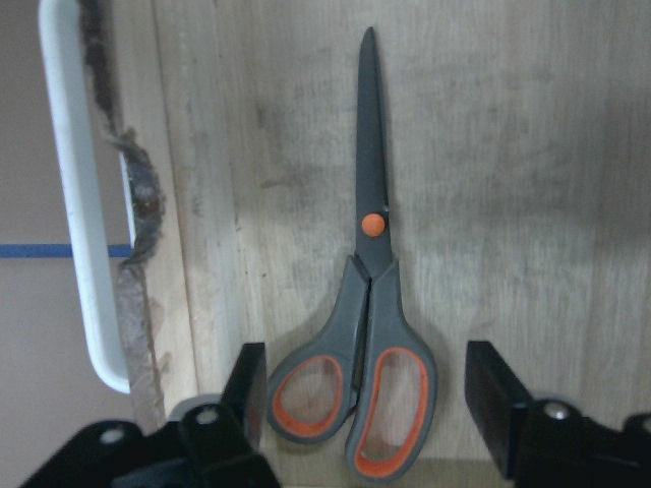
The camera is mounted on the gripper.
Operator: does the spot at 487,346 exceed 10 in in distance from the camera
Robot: No.
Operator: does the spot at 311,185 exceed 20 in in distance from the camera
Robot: No.
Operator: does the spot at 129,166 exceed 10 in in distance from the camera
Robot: No.
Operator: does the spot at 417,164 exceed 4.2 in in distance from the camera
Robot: Yes.
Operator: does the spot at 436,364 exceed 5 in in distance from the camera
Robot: Yes.
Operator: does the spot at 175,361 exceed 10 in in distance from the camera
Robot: No.
